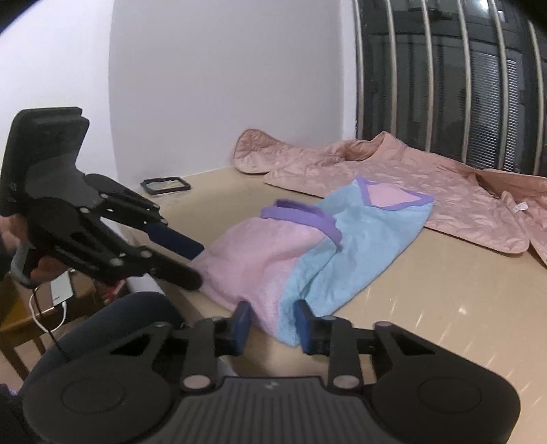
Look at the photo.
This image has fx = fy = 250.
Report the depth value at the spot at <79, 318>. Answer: Measured from the camera, the spot at <79, 318> is 54.6 centimetres away.
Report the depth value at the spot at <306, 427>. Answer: Measured from the camera, the spot at <306, 427> is 4.0 centimetres away.
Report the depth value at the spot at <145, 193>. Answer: Measured from the camera, the spot at <145, 193> is 47.0 centimetres away.
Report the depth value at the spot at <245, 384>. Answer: Measured from the camera, the spot at <245, 384> is 5.5 centimetres away.
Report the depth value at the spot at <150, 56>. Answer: Measured from the camera, the spot at <150, 56> is 40.0 centimetres away.
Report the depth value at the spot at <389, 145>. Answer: Measured from the camera, the spot at <389, 145> is 71.7 centimetres away.
